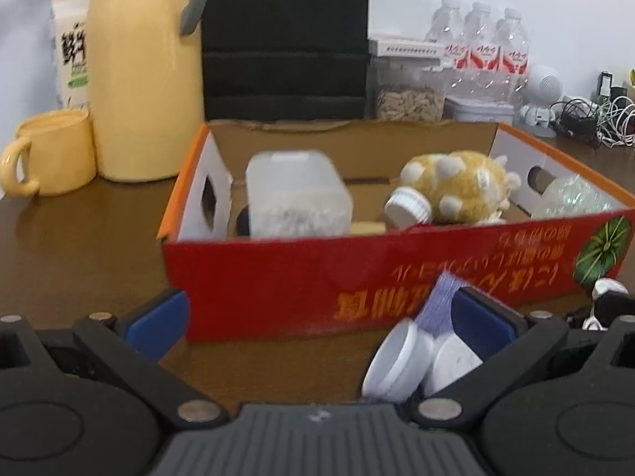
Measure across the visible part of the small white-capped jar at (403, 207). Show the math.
Real size ~ 3.7 cm
Edge pixels: (384, 212), (429, 201)
Size in the image = sqrt((429 - 384)**2 + (212 - 201)**2) = 46 px
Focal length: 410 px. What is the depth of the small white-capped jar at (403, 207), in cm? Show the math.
Distance = focal length * real size / size in the image = 410 * 3.7 / 46 = 33.0 cm
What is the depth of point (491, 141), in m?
0.449
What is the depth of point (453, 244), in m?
0.212
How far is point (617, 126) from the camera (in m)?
0.674
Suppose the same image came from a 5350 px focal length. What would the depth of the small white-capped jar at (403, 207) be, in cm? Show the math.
Distance = focal length * real size / size in the image = 5350 * 3.7 / 46 = 430.3 cm
